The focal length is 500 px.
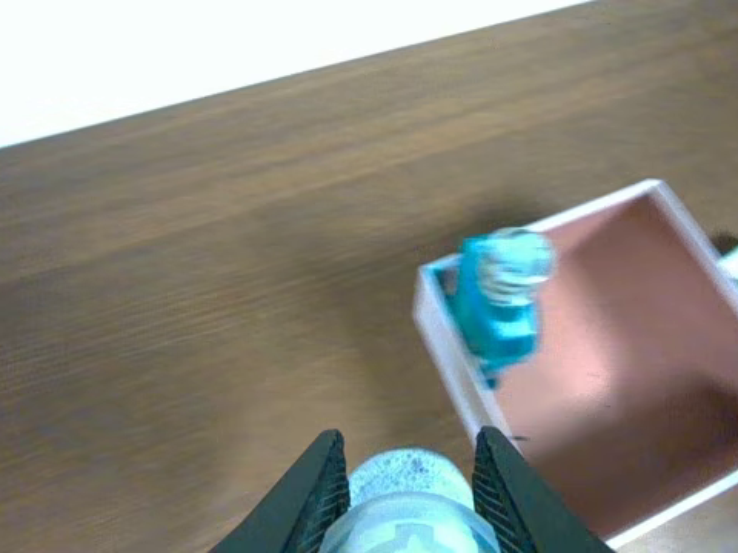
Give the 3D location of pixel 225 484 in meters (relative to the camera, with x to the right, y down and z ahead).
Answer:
(-0.102, 0.149, 0.366)

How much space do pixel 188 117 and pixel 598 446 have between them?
1.569 ft

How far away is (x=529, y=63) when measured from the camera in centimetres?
53.1

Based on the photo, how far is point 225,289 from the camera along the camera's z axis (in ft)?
1.411

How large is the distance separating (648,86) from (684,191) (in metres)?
0.136

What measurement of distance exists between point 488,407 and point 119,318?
306mm

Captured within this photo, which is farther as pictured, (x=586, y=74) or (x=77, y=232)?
(x=586, y=74)

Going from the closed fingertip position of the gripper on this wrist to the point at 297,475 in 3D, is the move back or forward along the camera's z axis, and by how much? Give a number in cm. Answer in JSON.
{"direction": "back", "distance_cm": 2.0}

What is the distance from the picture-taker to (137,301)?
0.429m

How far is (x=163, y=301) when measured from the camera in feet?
1.403

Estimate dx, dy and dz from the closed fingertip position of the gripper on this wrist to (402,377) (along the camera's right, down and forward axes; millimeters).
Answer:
(19, 45, 298)

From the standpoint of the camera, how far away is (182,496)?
36.4cm

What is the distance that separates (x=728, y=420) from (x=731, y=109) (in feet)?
1.115

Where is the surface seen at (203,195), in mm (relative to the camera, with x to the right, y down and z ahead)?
(-150, -74, 472)

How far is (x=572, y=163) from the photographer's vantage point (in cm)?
47.4

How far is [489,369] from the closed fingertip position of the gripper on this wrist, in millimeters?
218

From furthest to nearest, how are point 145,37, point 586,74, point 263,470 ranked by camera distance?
point 586,74 → point 145,37 → point 263,470

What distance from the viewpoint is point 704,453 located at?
1.159ft

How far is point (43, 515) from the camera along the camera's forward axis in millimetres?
363

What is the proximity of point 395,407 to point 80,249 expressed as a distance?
30.3 cm

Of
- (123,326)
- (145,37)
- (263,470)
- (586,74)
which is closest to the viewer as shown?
(263,470)

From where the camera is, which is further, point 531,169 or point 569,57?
point 569,57

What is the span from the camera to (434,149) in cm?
48.5

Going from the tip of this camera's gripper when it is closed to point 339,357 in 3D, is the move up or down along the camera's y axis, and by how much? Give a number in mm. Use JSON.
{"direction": "down", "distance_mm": 30}

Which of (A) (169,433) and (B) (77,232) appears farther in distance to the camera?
(B) (77,232)

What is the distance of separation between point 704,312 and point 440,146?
27.4 centimetres

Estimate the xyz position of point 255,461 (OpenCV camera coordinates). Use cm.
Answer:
(-8.2, 13.5, 37.1)
